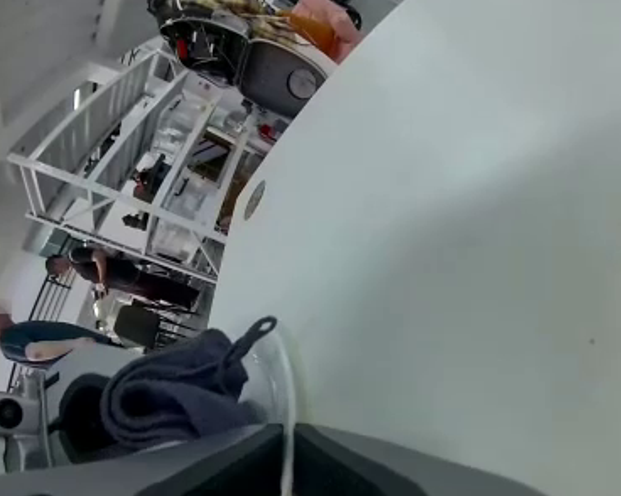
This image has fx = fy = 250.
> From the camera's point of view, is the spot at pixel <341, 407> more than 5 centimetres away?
Yes
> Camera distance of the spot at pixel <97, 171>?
132.4 centimetres
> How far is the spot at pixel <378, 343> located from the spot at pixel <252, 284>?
16.7 centimetres
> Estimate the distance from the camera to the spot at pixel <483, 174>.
10.3 centimetres
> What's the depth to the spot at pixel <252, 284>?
24.9 centimetres
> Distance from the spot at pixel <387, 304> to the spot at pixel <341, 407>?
5.4 centimetres
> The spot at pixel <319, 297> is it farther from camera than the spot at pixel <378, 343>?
Yes
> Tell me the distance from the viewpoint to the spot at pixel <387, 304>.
11.6 centimetres
